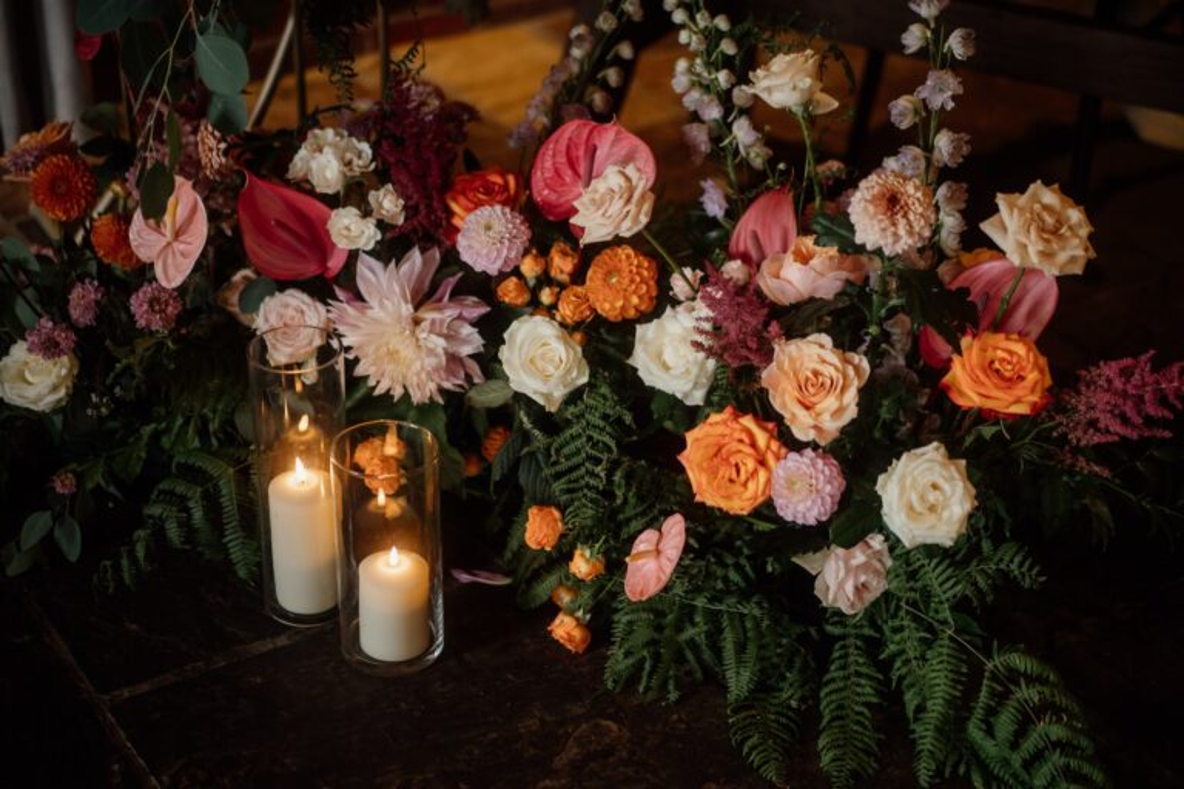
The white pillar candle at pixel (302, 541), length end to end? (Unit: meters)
0.13

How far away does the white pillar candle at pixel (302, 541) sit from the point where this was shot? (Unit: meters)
1.72

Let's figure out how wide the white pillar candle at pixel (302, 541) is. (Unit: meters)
0.05

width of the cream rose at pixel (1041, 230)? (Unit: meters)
0.09

